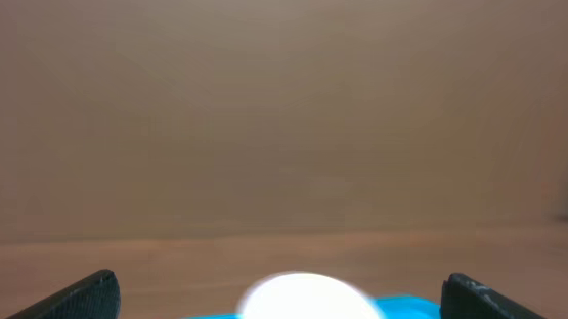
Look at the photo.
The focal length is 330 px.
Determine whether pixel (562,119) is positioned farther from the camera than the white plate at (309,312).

Yes.

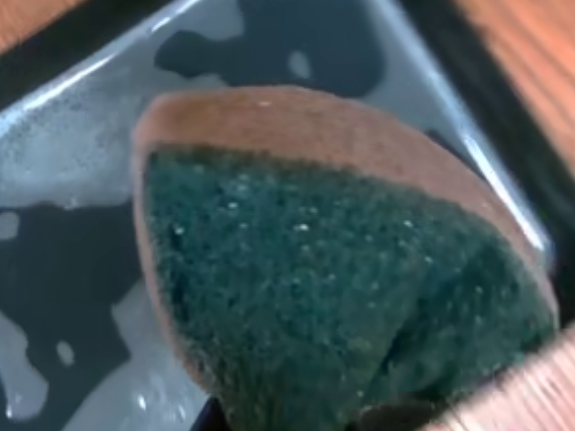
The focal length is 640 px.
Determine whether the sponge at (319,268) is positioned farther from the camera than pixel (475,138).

No.

